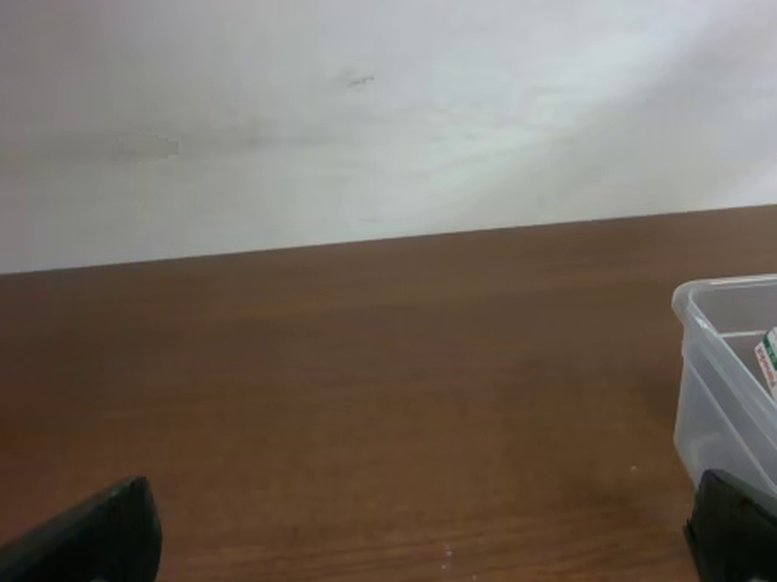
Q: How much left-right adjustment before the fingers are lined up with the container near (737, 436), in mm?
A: Close to 131 millimeters right.
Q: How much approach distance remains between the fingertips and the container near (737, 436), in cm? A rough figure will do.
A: Still 11 centimeters.
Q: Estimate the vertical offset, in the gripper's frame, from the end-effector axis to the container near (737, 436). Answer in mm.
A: Go 79 millimeters down.
